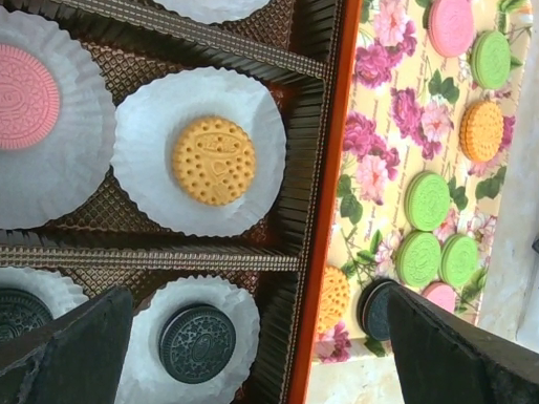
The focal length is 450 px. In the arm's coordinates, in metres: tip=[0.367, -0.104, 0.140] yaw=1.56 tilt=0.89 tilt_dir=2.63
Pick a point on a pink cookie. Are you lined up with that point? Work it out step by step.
Pink cookie: pixel (1, 92)
Where the gripper would land if lowered vertically: (173, 263)
Error right in the image: about -0.068 m
Error up in the image: about 0.078 m
Image right, in the arm's axes = (cos(yaw), sin(yaw)) = (cos(1.56), sin(1.56)) = (0.011, 1.000)
Image up, in the arm's axes = (-sin(yaw), cos(yaw)) = (-1.000, 0.011)
Move = error right * image right + error up * image up = -0.068 * (0.011, 1.000) + 0.078 * (-1.000, 0.011) = (-0.079, -0.067) m
Goal = tip + move = (0.367, -0.104) + (-0.079, -0.067) = (0.288, -0.171) m
Length of the move = sqrt((-0.079)^2 + (-0.067)^2) = 0.104 m
Lined up (within 0.02 m)? 0.104 >= 0.02, so no
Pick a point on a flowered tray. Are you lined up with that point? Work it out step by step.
Flowered tray: pixel (415, 88)
Where the gripper would land if lowered vertically: (173, 263)
Error right in the image: about 0.199 m
Error up in the image: about 0.108 m
Image right, in the arm's axes = (cos(yaw), sin(yaw)) = (cos(1.56), sin(1.56)) = (0.011, 1.000)
Image up, in the arm's axes = (-sin(yaw), cos(yaw)) = (-1.000, 0.011)
Move = error right * image right + error up * image up = 0.199 * (0.011, 1.000) + 0.108 * (-1.000, 0.011) = (-0.106, 0.200) m
Goal = tip + move = (0.367, -0.104) + (-0.106, 0.200) = (0.261, 0.096) m
Length of the move = sqrt((-0.106)^2 + 0.200^2) = 0.226 m
Lined up (within 0.02 m)? 0.226 >= 0.02, so no
